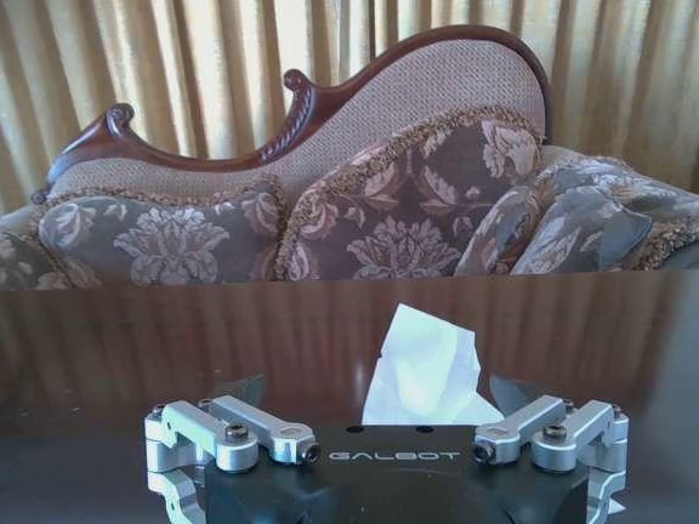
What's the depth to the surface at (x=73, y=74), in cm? 197.0 cm
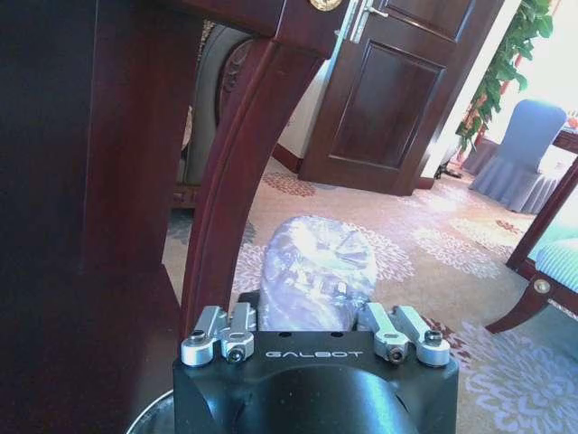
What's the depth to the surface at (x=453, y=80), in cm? 206.2 cm
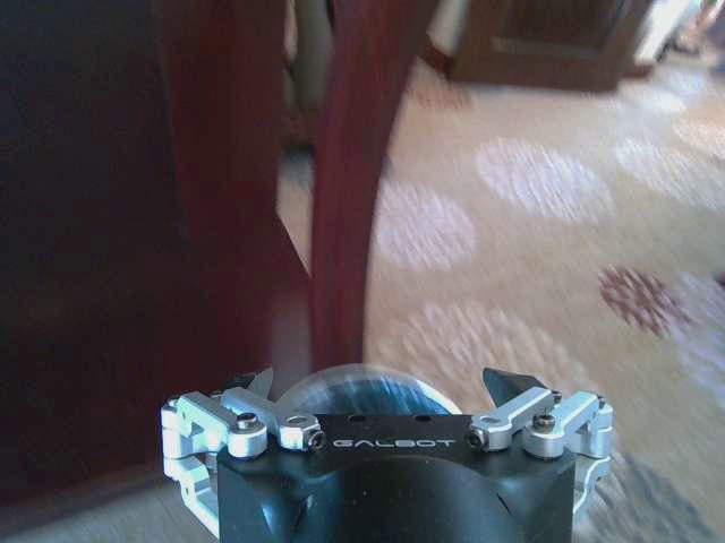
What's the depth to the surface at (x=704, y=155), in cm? 169.6 cm
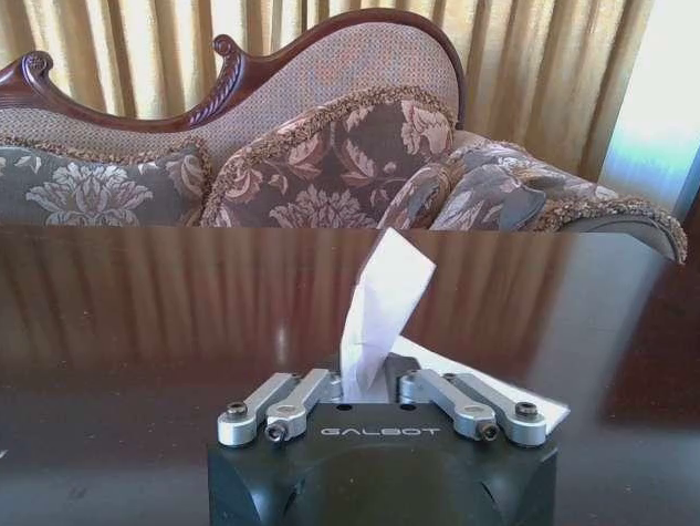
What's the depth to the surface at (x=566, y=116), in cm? 216.5 cm
